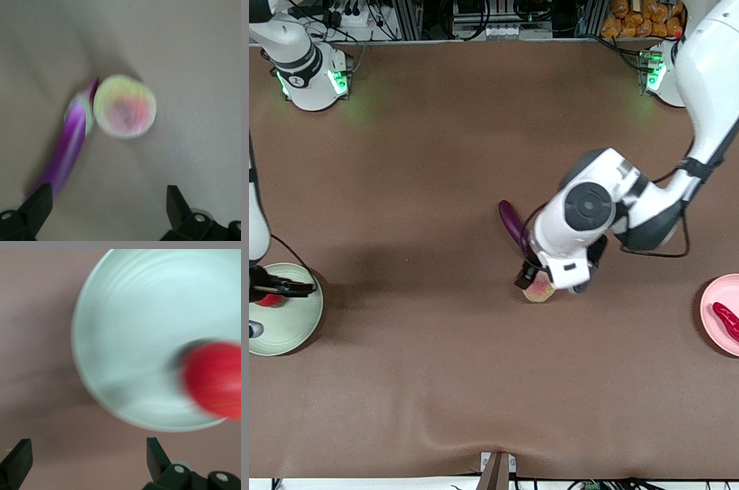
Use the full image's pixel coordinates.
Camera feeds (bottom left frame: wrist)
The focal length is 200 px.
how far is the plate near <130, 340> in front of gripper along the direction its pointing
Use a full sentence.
Counting only the direction the gripper points, the plate near <130, 340> is ahead of the jaw tips by 2.8 inches.
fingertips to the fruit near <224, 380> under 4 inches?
no
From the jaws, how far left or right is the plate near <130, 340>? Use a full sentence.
The TCP must translate sideways to align with the plate near <130, 340>, by 1.7 inches right.
